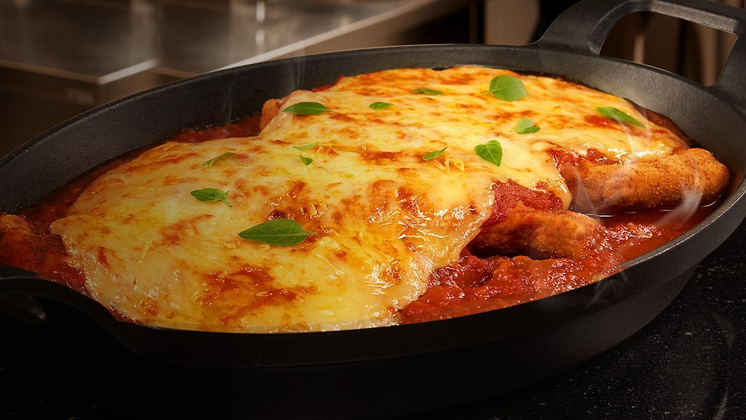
Q: What's the camera depth reading for the melted cheese located at (329, 201)?
A: approximately 45.6 cm
Q: Give an estimate of the overall length of the basil leaf located at (277, 233).
A: approximately 2.6 cm
Q: From where this photo was taken, how far away is the basil leaf located at (277, 233)?
A: approximately 43.4 cm
